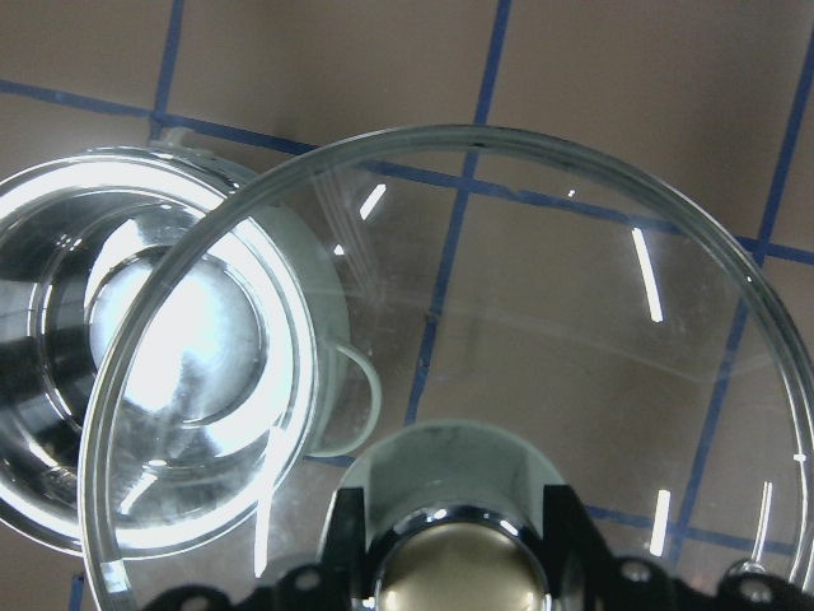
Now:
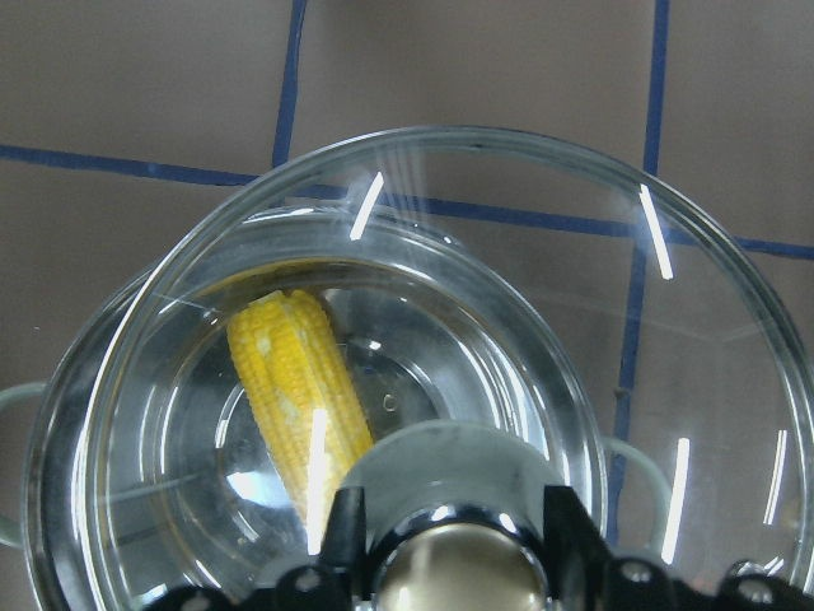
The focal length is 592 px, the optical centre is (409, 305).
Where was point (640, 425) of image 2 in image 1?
[443, 347]
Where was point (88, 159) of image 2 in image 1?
[8, 84]
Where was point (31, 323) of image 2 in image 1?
out of view
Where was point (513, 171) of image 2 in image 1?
[357, 122]
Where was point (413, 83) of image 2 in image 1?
[278, 37]
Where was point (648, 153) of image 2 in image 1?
[477, 116]
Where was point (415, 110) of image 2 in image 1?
[277, 61]
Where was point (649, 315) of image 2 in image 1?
[461, 256]
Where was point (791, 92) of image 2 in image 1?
[616, 69]
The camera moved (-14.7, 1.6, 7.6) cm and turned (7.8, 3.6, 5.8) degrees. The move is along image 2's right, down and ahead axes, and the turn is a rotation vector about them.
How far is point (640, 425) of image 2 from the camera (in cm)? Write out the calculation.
Same point in image 1: (443, 347)
Lens distortion: small
Without the rotation = (443, 347) rotated by (-7.8, -3.6, -5.8) degrees = (414, 427)
Shift in x = 414 - 640 = -226 px
Pixels from centre = 414 - 409 = 5 px
Depth = (focal length × move right - pixels from centre × move ahead) / shift = (592 × (-14.7) - 5 × 7.6) / (-226) = (-8702.4 - 38) / (-226) = -8740.4 / (-226) = 38.7 cm
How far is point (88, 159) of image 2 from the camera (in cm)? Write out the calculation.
Same point in image 1: (8, 84)
Lens distortion: small
Without the rotation = (8, 84) rotated by (-7.8, -3.6, -5.8) degrees = (-49, 207)
Shift in x = -49 - 88 = -137 px
Pixels from centre = -49 - 409 = -458 px
Depth = (focal length × move right - pixels from centre × move ahead) / shift = (592 × (-14.7) - (-458) × 7.6) / (-137) = (-8702.4 - (-3480.8)) / (-137) = -5221.6 / (-137) = 38.1 cm
